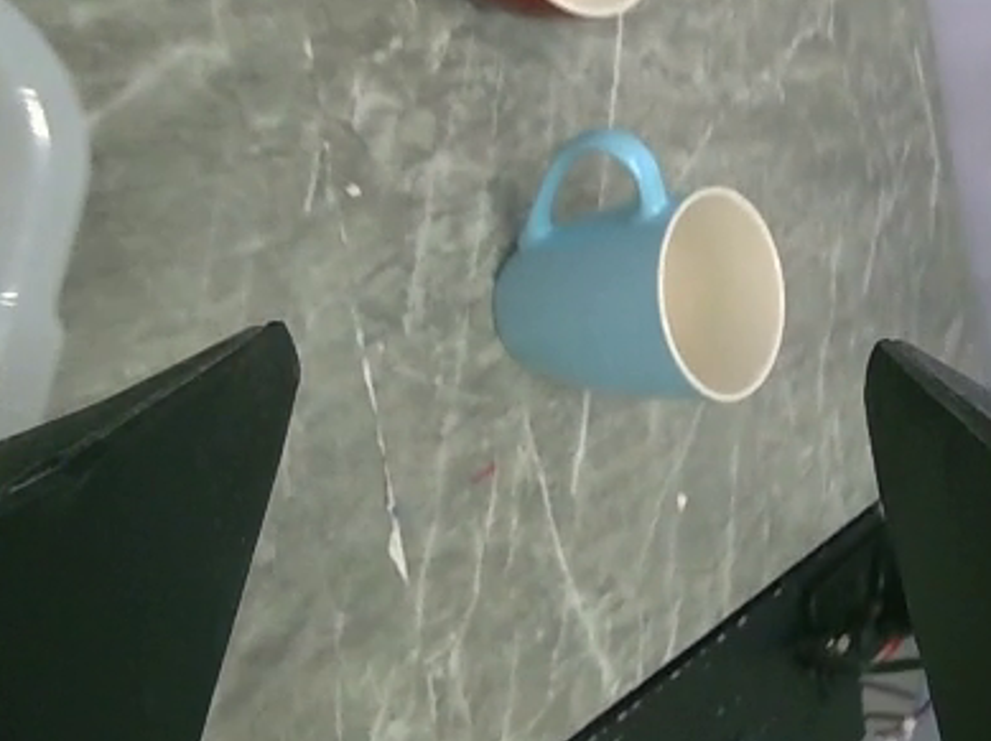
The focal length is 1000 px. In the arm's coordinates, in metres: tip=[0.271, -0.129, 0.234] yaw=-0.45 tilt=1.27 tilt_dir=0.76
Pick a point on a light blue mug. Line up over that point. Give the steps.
Light blue mug: at (650, 296)
Going straight down, the gripper lands at: (32, 399)
Error right in the image ≈ 0.166 m
Error up in the image ≈ 0.043 m
Image right, in the arm's axes = (cos(yaw), sin(yaw)) = (cos(-0.45), sin(-0.45)) = (0.900, -0.435)
Image up, in the arm's axes = (-sin(yaw), cos(yaw)) = (0.435, 0.900)
Move = error right · image right + error up · image up = 0.166 · (0.900, -0.435) + 0.043 · (0.435, 0.900) = (0.168, -0.034) m
Goal = tip + move = (0.271, -0.129) + (0.168, -0.034) = (0.439, -0.163) m
Length of the move = √(0.168² + (-0.034)²) = 0.171 m
Lined up already (within 0.02 m)? 0.171 ≥ 0.02, so no
